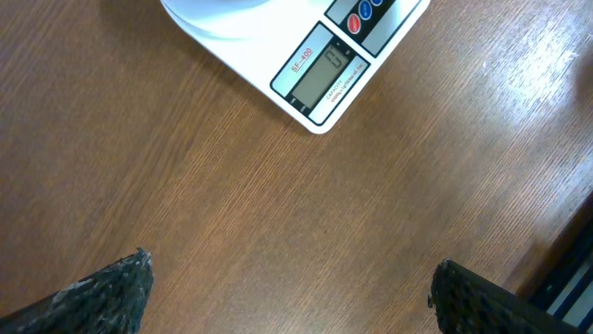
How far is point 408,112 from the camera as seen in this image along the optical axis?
26.2 cm

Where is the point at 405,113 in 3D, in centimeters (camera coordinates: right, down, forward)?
(9.5, -4.7, 26.2)

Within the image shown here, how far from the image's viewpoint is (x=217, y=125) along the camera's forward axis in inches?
10.69

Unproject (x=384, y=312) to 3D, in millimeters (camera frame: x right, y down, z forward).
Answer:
(77, 128, 265)

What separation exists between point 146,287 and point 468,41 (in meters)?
0.296

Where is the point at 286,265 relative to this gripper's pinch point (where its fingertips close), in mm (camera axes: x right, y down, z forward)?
(-8, 54, 174)

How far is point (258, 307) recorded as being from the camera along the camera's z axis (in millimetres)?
271

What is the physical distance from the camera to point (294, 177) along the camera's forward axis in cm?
26.8

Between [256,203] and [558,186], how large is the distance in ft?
0.863

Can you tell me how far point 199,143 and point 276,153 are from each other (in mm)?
71

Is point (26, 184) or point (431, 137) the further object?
point (26, 184)

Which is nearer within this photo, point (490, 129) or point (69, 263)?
point (490, 129)

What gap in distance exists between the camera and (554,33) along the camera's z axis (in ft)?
0.837

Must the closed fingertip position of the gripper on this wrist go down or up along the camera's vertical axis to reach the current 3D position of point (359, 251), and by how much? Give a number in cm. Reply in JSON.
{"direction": "down", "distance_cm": 4.1}

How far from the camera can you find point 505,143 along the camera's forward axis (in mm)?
258

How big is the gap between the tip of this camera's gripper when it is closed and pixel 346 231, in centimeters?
17.8

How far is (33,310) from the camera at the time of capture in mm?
60

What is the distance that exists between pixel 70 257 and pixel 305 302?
224 mm

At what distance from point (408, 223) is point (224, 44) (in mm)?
217

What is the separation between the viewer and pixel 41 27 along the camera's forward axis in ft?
0.922

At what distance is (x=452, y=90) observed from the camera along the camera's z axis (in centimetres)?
26.0

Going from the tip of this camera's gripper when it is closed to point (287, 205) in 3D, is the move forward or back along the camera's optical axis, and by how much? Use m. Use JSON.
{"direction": "forward", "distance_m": 0.174}

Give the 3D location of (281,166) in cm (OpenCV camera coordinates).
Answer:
(-1.4, -0.1, 26.9)

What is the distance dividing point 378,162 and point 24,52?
346 mm
